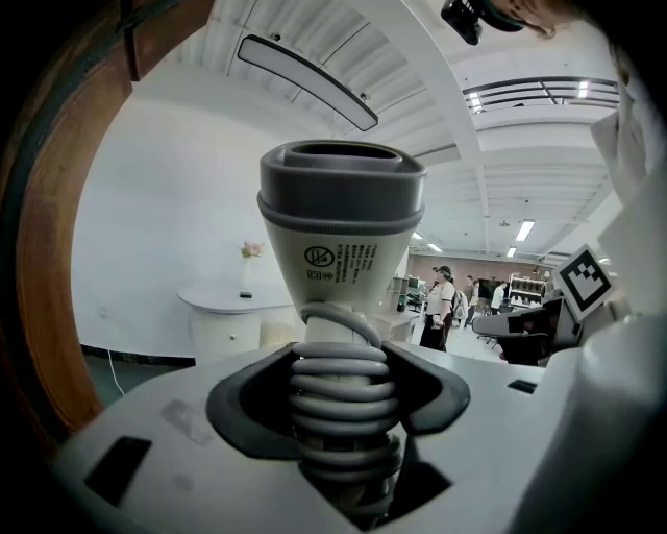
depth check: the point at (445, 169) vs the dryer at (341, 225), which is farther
the point at (445, 169)
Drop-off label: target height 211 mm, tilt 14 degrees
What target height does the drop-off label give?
The label gives a target height of 211 mm.
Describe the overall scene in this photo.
A fisheye view shows a large, bright indoor room with white walls and a ribbed white ceiling. An appliance stands upright close to the camera, with a table against the wall on the left. Several people and some work areas are visible in the background on the right.
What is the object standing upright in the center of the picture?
It is a white and grey hair dryer.
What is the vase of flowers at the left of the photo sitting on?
A round white table
